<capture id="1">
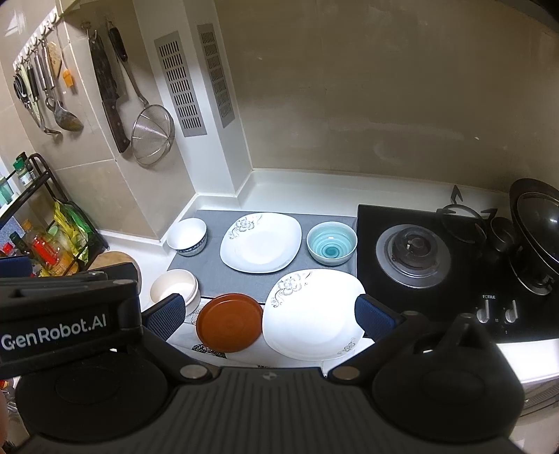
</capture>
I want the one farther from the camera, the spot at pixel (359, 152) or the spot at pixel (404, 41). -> spot at pixel (359, 152)
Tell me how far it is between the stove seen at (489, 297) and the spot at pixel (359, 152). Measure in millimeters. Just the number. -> 565
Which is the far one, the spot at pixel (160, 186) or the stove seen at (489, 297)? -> spot at pixel (160, 186)
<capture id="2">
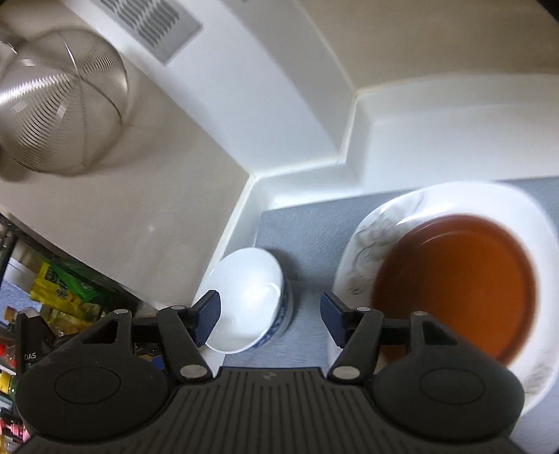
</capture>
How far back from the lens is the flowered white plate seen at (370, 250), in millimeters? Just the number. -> 239
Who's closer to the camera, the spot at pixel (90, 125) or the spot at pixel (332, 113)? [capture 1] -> spot at pixel (90, 125)
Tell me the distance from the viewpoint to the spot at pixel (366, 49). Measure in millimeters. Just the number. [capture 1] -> 516
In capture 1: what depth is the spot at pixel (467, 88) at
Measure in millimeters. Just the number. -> 477
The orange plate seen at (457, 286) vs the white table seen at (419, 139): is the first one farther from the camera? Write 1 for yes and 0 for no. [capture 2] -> 0
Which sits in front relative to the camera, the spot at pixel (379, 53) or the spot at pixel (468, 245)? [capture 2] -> spot at pixel (468, 245)
